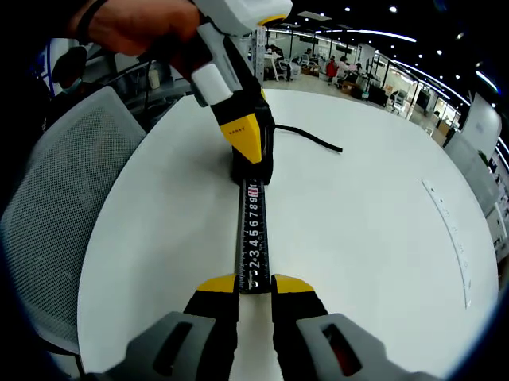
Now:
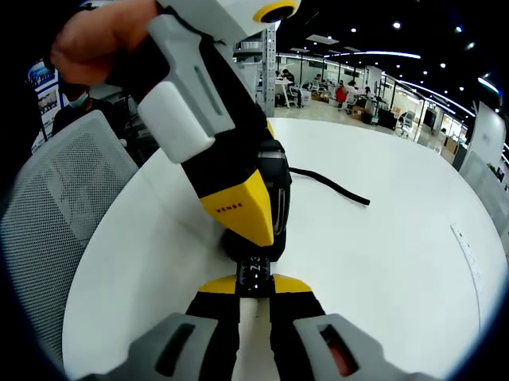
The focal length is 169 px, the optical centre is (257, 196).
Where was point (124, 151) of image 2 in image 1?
[134, 119]
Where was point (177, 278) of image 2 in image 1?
[196, 200]
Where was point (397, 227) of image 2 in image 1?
[367, 171]
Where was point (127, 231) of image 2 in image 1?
[147, 178]
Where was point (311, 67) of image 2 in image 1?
[301, 42]
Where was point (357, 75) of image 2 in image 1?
[349, 51]
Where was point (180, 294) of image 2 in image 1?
[200, 211]
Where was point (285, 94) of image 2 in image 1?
[274, 67]
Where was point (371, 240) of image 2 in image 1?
[344, 176]
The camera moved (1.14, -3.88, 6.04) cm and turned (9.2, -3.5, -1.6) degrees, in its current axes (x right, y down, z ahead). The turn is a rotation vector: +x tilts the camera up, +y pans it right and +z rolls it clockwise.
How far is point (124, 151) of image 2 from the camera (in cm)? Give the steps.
Match in image 1: (134, 119)
Lens distortion: too large to triangulate
Estimated depth ≈ 24.4 cm
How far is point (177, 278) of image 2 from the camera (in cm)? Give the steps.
Match in image 1: (196, 200)
Lens distortion: too large to triangulate
Estimated depth ≈ 12.3 cm
